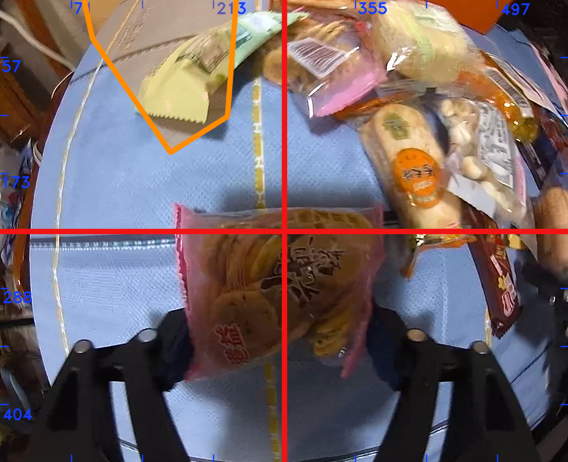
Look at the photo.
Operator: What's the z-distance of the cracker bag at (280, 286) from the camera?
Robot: 87 mm
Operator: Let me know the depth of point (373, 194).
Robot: 127 mm
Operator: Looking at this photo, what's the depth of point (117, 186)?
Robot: 125 mm
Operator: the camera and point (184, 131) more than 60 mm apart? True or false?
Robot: True
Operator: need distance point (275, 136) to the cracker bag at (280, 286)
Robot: 85 mm
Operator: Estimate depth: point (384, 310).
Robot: 90 mm
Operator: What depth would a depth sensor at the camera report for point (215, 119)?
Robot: 131 mm
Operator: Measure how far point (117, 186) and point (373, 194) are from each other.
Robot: 156 mm
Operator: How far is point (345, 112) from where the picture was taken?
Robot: 121 mm
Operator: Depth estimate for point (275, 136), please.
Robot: 130 mm
